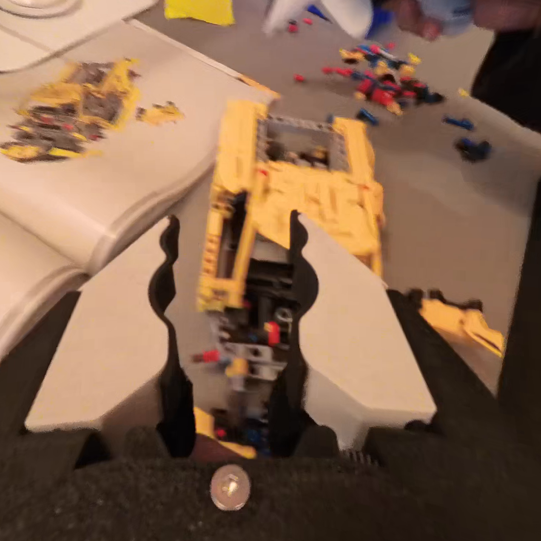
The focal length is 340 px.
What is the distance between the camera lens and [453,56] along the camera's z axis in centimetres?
45.4

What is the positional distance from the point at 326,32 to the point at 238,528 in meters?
0.504

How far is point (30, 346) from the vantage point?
2.84 inches

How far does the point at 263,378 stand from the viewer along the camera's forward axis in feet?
0.706

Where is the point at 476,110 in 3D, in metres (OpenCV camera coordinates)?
(0.231, -0.184, 0.404)

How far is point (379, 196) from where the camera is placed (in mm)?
230

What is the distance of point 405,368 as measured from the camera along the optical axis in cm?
7.6

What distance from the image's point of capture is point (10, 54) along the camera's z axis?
28.3 cm

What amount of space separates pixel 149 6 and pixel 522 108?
15.17 inches

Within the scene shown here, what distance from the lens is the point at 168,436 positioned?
16.5 centimetres

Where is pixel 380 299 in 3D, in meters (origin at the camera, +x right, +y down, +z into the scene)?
(0.028, 0.007, 0.094)

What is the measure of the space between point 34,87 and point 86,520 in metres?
0.338

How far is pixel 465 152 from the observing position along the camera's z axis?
1.181 ft

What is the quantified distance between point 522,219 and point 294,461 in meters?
0.367

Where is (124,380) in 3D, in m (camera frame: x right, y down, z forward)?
(-0.030, 0.022, 0.068)

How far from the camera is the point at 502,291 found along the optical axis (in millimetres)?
291
